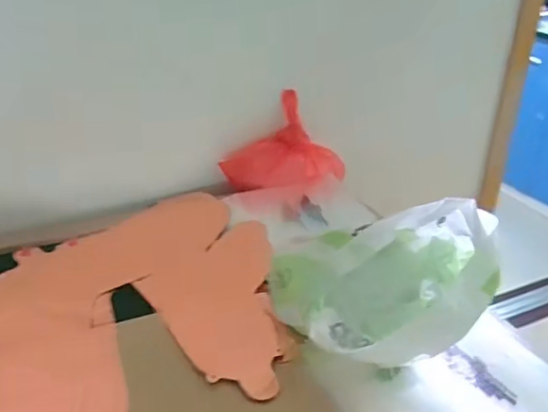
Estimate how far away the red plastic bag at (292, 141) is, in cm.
101.0
